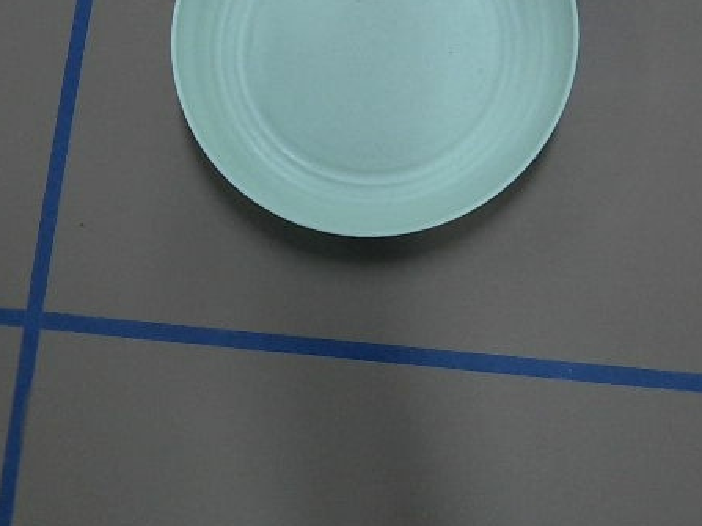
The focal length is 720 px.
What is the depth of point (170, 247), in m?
0.434
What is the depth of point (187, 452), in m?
0.422
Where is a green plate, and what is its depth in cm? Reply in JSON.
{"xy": [374, 36], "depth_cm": 43.7}
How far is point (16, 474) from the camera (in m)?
0.425
